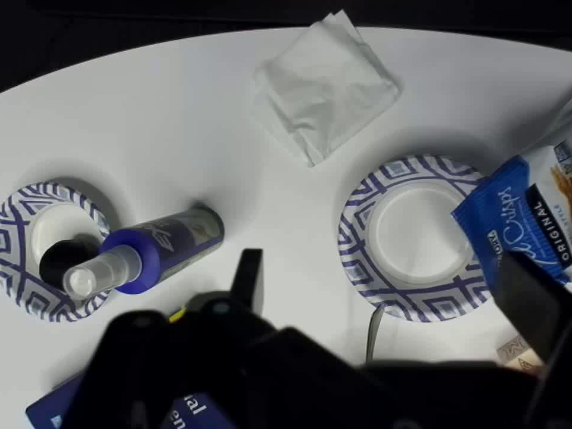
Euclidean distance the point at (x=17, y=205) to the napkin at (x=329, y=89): 14 in
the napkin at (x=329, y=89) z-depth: 16 in
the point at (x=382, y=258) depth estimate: 16 in
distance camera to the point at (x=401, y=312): 15 in
